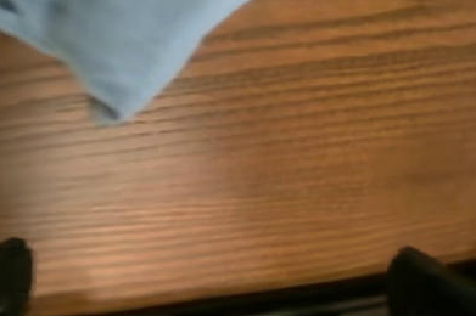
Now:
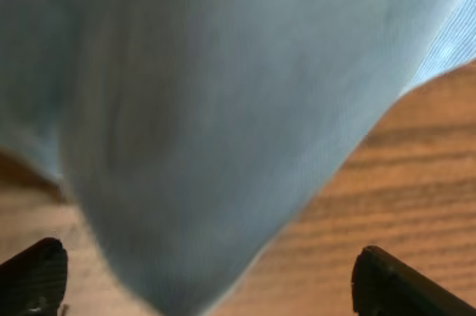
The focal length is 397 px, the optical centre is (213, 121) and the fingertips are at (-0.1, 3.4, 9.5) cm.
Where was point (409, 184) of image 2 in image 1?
[266, 66]
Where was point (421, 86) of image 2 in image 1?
out of view
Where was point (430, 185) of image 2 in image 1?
[280, 66]
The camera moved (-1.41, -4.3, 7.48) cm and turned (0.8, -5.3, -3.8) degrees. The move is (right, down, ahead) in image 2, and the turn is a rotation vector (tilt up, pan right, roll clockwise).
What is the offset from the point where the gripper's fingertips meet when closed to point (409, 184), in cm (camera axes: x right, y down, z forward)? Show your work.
Same point in image 1: (266, 66)
Lens distortion: small
Corrected for the turn = (266, 66) rotated by (-0.8, 5.3, 3.8) degrees = (307, 76)
Shift in y = 76 - 184 = -108 px
Pixels from centre = 76 - 121 = -45 px
Depth = (focal length · move down - pixels from centre · move ahead) / shift = (397 · (-4.3) - (-45) · 7.48) / (-108) = (-1707.1 - (-336.6)) / (-108) = -1370.5 / (-108) = 12.7 cm
Right of the camera = (x - centre x) · depth / focal length = (409 - 213) · 12.7 / 397 = 6.3 cm
Down from the camera = (y - centre y) · depth / focal length = (184 - 121) · 12.7 / 397 = 2.0 cm
From the fingertips = (right, down, depth) - fingertips = (6.3, 2.0, 12.7) - (-0.1, 3.4, 9.5) = (6.4, -1.4, 3.2) cm
Would the fingertips close on that exact spot? no
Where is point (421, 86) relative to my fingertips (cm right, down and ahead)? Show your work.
Same point in image 1: out of view, so can't triangulate
Depth ≈ 10.8 cm
Right of the camera = (x - centre x) · depth / focal length = (421 - 213) · 10.8 / 397 = 5.7 cm
Down from the camera = (y - centre y) · depth / focal length = (86 - 121) · 10.8 / 397 = -1.0 cm
From the fingertips = (right, down, depth) - fingertips = (5.7, -1.0, 10.8) - (-0.1, 3.4, 9.5) = (5.8, -4.4, 1.3) cm
Would the fingertips close on that exact spot? no
